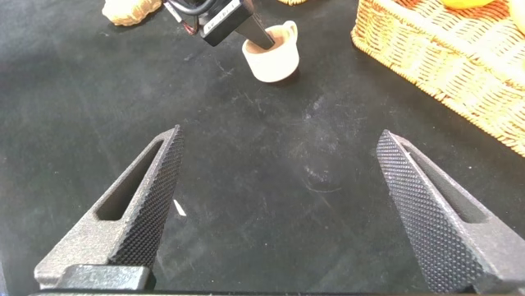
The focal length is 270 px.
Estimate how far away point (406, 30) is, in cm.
23.7
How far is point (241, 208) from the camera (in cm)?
26.0
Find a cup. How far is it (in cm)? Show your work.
Pixel: (274, 62)
Opposite edges: (249, 66), (296, 43)
Size in pixels = sqrt((296 - 249)^2 + (66 - 43)^2) = 52 px
Actual size ≈ 5.5 cm
Distance from the camera = focal length * actual size / size in pixels = 270 * 5.5 / 52 = 28.6 cm
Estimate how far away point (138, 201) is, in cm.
9.3
